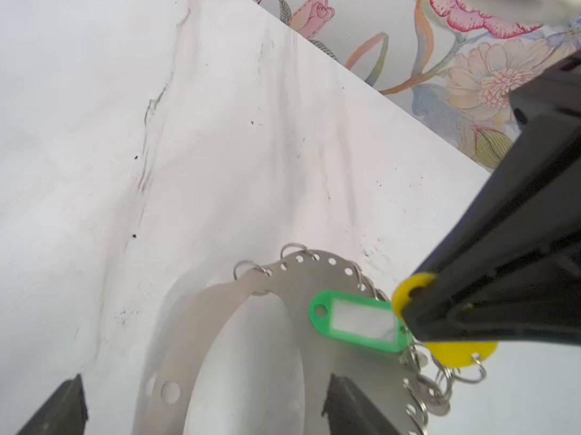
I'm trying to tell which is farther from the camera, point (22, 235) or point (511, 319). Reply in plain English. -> Measured from the camera, the farther of point (22, 235) and point (511, 319) is point (22, 235).
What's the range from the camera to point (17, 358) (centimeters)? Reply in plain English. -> The distance between the camera and point (17, 358) comes out to 14.6 centimeters.
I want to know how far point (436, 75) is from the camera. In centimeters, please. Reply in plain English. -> The distance from the camera to point (436, 75) is 55.3 centimeters.
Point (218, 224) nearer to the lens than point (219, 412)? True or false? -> False
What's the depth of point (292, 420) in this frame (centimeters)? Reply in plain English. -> The camera sees point (292, 420) at a depth of 20.5 centimeters.
